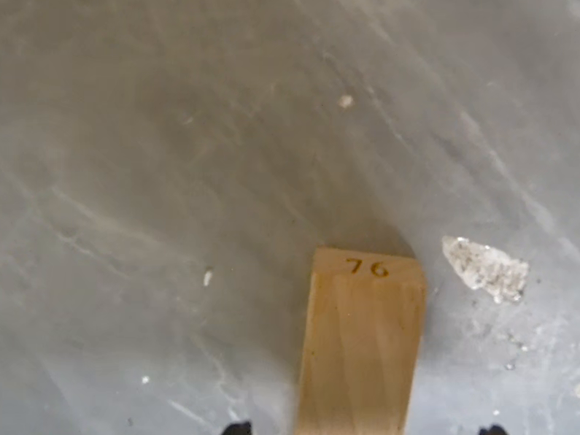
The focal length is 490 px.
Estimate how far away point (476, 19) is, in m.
0.105
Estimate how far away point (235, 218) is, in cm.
11.3
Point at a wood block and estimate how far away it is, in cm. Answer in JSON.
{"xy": [364, 288], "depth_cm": 10.0}
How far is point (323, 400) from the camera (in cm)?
10.4
